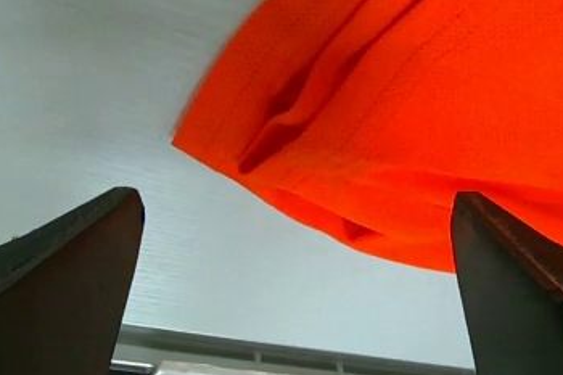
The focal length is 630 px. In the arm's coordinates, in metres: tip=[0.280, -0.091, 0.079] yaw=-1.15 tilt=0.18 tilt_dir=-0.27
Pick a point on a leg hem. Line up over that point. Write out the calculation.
Leg hem: at (298, 145)
Spot straight below the gripper: (275, 41)
Gap right in the image ~ 0.005 m
Gap up in the image ~ -0.040 m
Image right, in the arm's axes = (cos(yaw), sin(yaw)) = (cos(-1.15), sin(-1.15)) = (0.408, -0.913)
Image up, in the arm's axes = (-sin(yaw), cos(yaw)) = (0.913, 0.408)
Move = gap right * image right + gap up * image up = 0.005 * (0.408, -0.913) + (-0.040) * (0.913, 0.408) = (-0.034, -0.021) m
New position = tip + move = (0.280, -0.091) + (-0.034, -0.021) = (0.246, -0.112) m
Length of the move = sqrt((-0.034)**2 + (-0.021)**2) = 0.040 m
Already lined up (within 0.02 m)? 0.040 >= 0.02, so no
